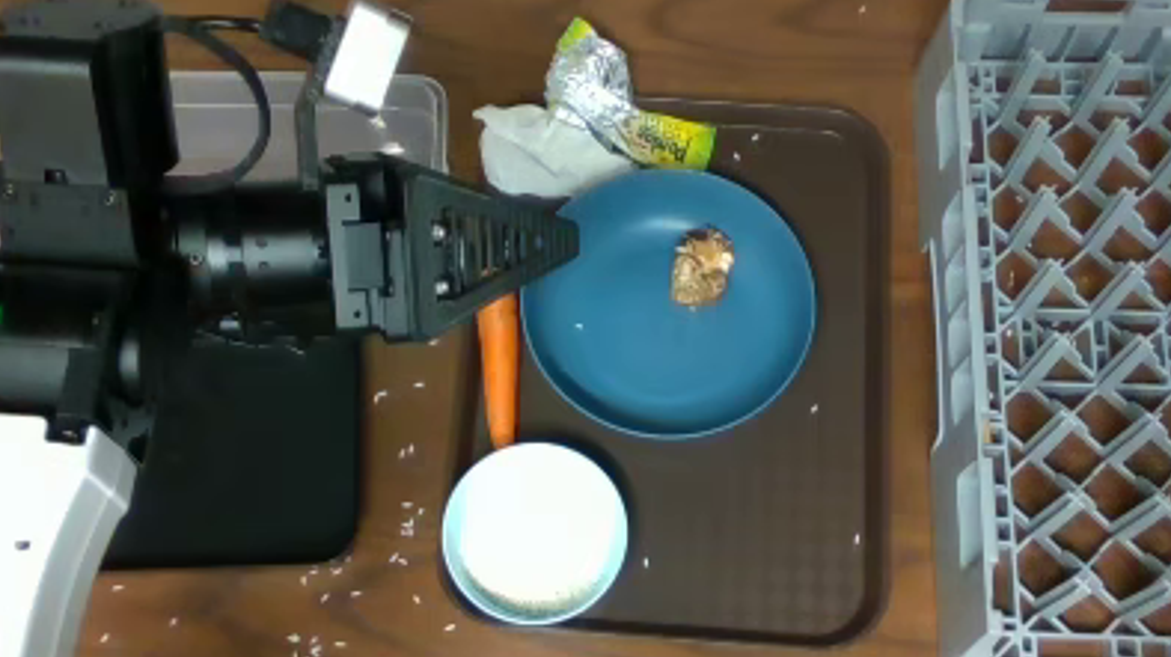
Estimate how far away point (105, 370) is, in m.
0.457
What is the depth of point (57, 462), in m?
0.443
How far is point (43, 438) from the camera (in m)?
0.445
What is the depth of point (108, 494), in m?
0.467
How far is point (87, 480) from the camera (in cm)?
45.1
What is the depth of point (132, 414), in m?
0.485
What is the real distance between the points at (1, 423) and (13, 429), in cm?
0.5
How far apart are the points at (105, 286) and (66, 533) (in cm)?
8.6
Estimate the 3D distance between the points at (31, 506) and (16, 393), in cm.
4.0
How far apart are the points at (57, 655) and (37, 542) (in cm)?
4.3
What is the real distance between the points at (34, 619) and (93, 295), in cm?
11.1
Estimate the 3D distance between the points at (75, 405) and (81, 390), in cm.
0.5
